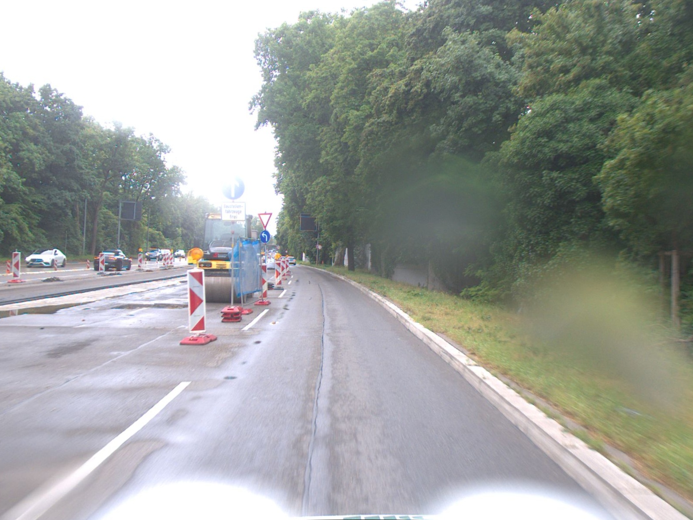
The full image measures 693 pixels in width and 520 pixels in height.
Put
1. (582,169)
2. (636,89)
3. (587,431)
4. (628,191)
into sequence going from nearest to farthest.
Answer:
(587,431)
(628,191)
(582,169)
(636,89)

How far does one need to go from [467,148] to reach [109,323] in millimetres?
18092

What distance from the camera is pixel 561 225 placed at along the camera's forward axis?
51.2 ft

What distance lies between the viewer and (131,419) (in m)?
6.60

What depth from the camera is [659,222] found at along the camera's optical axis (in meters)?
12.4

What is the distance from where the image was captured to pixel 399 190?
33789 mm

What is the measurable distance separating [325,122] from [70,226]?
3125 cm

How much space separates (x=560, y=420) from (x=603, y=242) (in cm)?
974

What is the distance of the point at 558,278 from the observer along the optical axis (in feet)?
53.9

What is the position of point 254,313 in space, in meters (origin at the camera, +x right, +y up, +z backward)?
(-2.44, -1.34, -18.54)

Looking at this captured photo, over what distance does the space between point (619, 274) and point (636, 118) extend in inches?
122

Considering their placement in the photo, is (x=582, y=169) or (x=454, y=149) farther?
(x=454, y=149)

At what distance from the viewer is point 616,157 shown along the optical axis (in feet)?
41.6

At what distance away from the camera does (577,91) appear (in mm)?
16902

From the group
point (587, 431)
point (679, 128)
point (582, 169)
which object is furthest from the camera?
point (582, 169)

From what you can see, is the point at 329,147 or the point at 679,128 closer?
the point at 679,128

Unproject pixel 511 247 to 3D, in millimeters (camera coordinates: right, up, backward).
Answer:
(4403, 320, -18601)

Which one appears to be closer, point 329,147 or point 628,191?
point 628,191

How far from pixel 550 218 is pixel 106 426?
462 inches

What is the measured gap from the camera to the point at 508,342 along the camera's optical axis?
11386 mm

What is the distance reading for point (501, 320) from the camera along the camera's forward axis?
605 inches

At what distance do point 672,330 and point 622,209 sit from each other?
252 centimetres

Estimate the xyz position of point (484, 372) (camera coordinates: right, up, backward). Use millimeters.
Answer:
(1704, -1313, -8571)
